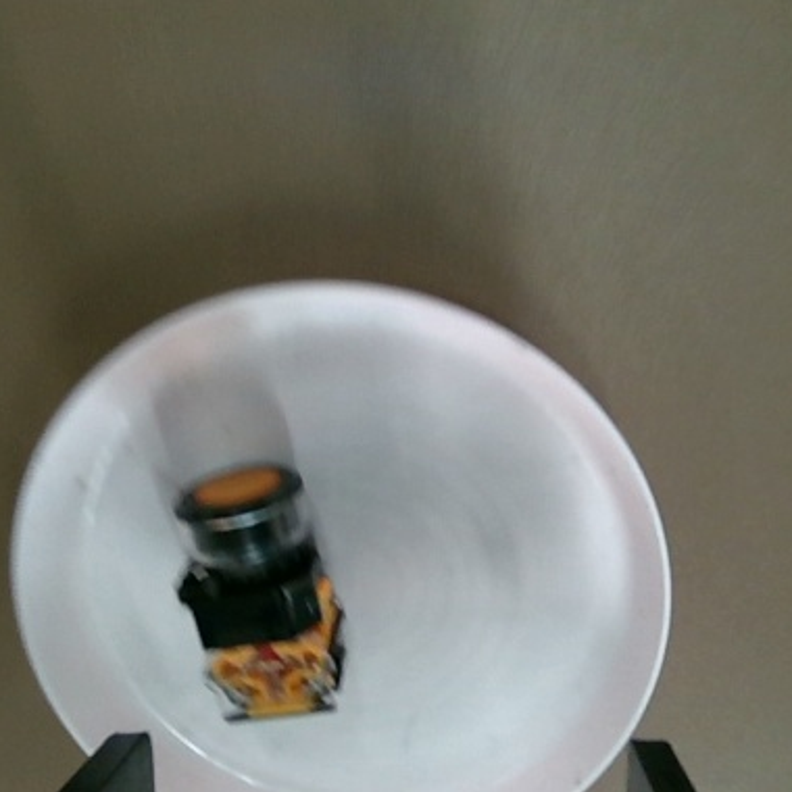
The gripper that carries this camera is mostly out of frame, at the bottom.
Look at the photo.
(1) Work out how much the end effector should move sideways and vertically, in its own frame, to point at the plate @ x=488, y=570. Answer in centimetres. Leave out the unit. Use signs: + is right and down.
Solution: (2.3, -2.0)
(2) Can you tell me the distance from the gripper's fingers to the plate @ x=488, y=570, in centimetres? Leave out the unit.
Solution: 8.3
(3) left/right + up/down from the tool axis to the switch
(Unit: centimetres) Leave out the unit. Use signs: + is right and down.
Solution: (-3.9, -2.4)
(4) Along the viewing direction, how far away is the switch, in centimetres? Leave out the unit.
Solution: 20.7
